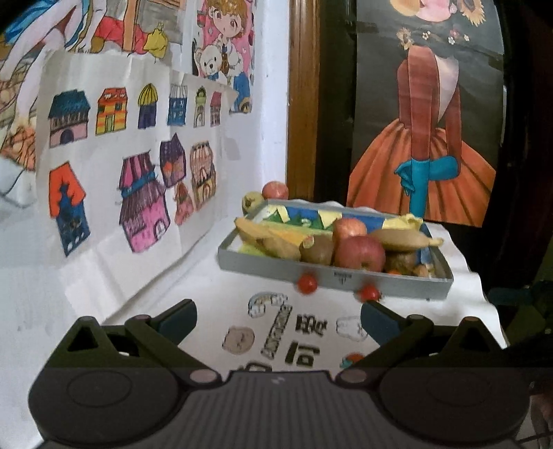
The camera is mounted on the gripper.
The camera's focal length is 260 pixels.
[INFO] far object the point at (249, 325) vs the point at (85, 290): the point at (249, 325)
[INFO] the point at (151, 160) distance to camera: 26.7 centimetres
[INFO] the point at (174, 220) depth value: 32.0 centimetres
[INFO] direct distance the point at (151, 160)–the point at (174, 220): 8.8 centimetres
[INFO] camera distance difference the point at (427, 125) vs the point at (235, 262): 32.9 centimetres
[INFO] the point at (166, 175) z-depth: 29.3 centimetres
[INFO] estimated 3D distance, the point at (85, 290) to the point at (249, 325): 18.5 centimetres
